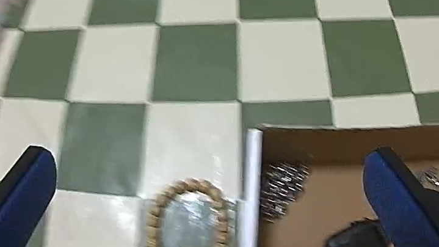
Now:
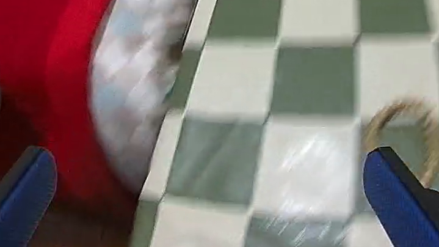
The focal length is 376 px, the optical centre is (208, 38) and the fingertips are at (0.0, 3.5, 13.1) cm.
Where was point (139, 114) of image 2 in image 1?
out of view
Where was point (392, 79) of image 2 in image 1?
[182, 151]
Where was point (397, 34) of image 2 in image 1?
[197, 95]
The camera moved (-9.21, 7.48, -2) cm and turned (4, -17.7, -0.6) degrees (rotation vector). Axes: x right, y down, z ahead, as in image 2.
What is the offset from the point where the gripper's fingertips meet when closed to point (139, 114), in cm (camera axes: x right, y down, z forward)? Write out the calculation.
In image 1: out of view, so can't triangulate
Depth ≈ 37.8 cm
Right of the camera ≈ -7.1 cm
Down from the camera ≈ 7.8 cm
From the fingertips = (right, down, depth) - fingertips = (-7.1, 7.8, 37.8) - (0.0, 3.5, 13.1) = (-7.1, 4.3, 24.7) cm
Between the fingers? no
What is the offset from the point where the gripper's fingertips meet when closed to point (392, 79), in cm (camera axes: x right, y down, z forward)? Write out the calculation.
In image 1: (182, 151)
Lens distortion: large, but it mostly cancels out here
Corrected for the turn = (182, 151) rotated by (-4, 17.7, 0.6) degrees = (299, 184)
Shift in y = 184 - 79 = 105 px
Pixels from centre = 184 - 38 = 146 px
Depth = (focal length × move down - pixels from centre × move ahead) / shift = (376 × 7.48 - 146 × (-2)) / 105 = (2812.48 - (-292)) / 105 = 3104.48 / 105 = 29.6 cm
Right of the camera ≈ 16.0 cm
Down from the camera ≈ 3.5 cm
From the fingertips = (right, down, depth) - fingertips = (16.0, 3.5, 29.6) - (0.0, 3.5, 13.1) = (16.0, 0.0, 16.5) cm
Between the fingers? no
